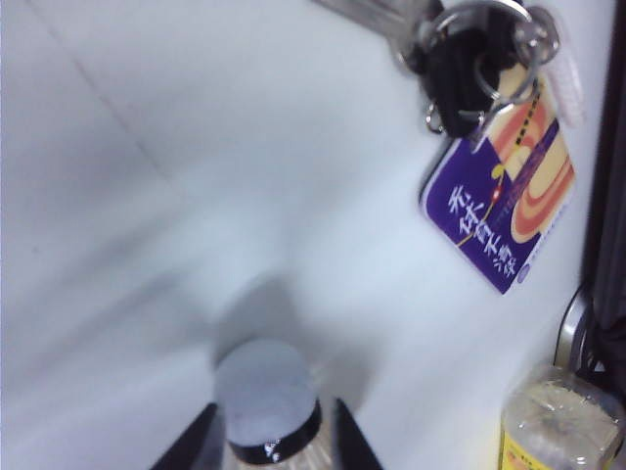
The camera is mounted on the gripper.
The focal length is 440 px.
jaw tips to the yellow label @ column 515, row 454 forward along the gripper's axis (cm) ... 11.9
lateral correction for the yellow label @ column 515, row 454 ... right
